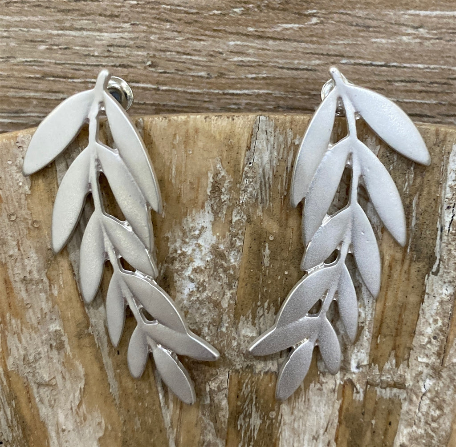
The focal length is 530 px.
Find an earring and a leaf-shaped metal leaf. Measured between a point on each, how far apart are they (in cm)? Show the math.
Earring: pixel (116, 231), depth: about 7.8 cm
Leaf-shaped metal leaf: pixel (133, 151), depth: about 7.6 cm
Gap in the image plane: about 1.2 cm
Depth gap = 7.8 - 7.6 = 0.2 cm
Total distance = sqrt(gap in the image plane^2 + depth gap^2) = sqrt(1.2^2 + 0.2^2) = 1.2 cm
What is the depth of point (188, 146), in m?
0.079
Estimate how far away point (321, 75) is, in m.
0.085
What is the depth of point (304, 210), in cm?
7.8
